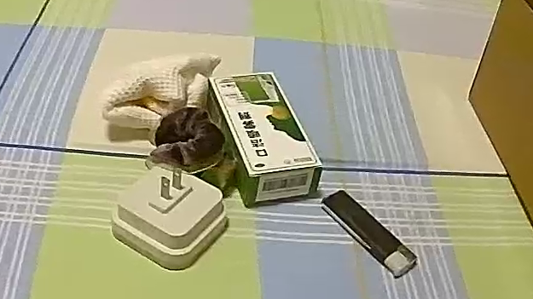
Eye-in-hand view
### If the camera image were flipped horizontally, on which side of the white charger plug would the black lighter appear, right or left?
Left

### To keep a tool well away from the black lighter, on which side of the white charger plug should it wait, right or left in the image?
Left

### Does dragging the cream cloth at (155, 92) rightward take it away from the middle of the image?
No

